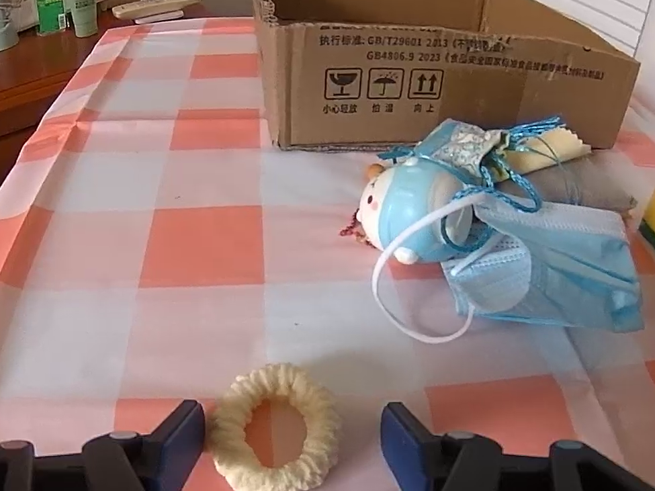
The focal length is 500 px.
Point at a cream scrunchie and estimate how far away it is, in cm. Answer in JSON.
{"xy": [261, 483], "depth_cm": 13.9}
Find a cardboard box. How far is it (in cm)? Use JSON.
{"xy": [369, 56], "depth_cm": 24.3}
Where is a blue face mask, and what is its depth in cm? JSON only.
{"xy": [556, 264], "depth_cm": 14.9}
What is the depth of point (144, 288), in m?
0.208
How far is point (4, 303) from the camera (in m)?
0.194
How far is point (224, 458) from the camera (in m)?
0.145
